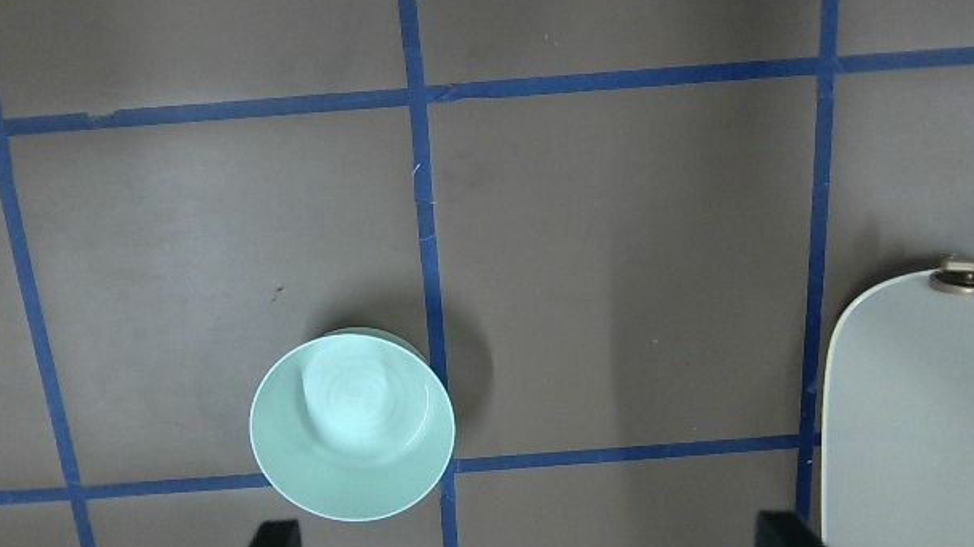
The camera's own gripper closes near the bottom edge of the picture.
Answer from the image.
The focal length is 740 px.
(1) how far is the hand from the mint-green bowl @ <353, 416> at the finger tips
Measure in mm.
Solution: 331
